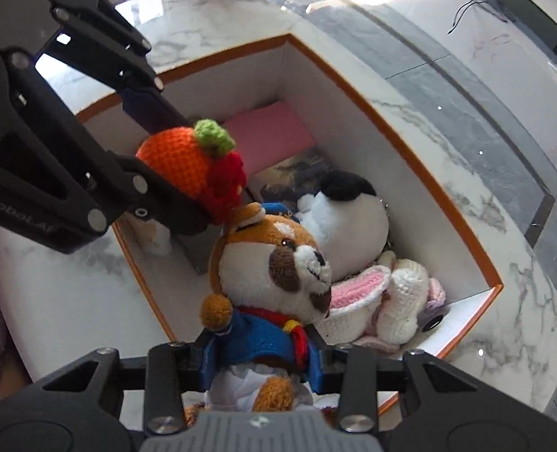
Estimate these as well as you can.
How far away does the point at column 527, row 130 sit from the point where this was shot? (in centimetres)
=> 111.7 cm
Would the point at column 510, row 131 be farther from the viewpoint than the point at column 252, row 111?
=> yes
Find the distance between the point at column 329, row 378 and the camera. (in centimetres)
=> 9.3 cm
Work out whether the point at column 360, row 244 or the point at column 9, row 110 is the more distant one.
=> the point at column 360, row 244
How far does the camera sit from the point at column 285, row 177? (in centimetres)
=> 32.3 cm
